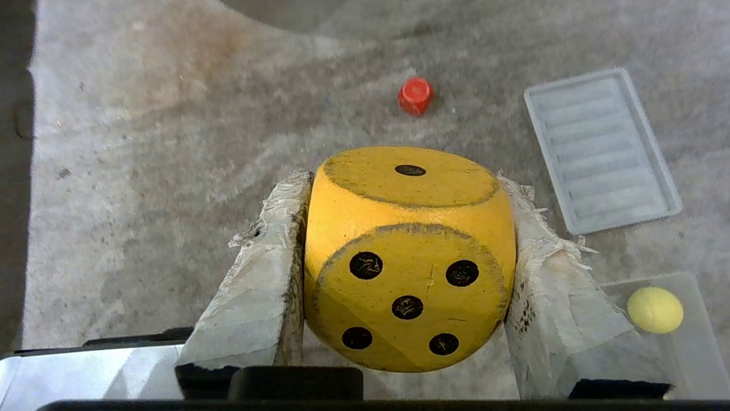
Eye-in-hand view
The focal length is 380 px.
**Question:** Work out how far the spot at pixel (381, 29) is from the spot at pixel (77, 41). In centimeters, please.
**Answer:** 66.2 centimeters

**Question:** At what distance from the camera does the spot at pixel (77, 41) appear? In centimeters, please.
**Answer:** 82.3 centimeters

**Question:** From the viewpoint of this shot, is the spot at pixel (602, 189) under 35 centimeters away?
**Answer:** nope

